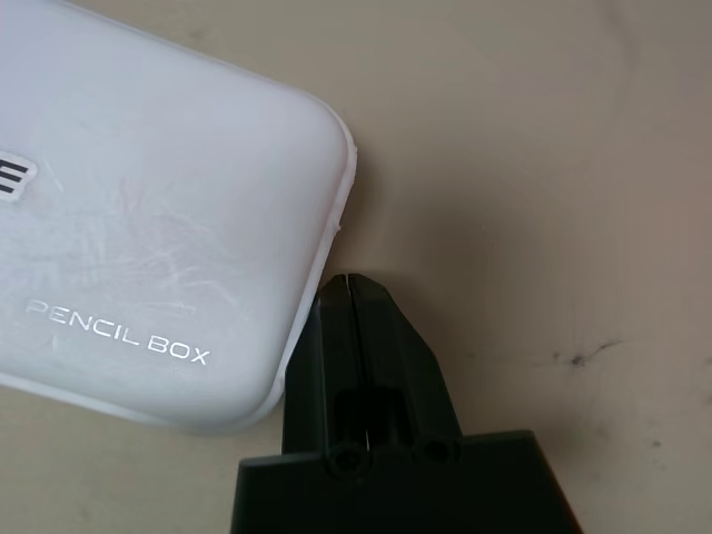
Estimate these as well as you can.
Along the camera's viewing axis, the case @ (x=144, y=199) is 4.7 inches out.
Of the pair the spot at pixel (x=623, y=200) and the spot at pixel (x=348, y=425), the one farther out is the spot at pixel (x=623, y=200).
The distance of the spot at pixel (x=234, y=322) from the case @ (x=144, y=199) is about 1.7 inches.
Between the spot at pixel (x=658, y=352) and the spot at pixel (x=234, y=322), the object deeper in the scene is the spot at pixel (x=658, y=352).
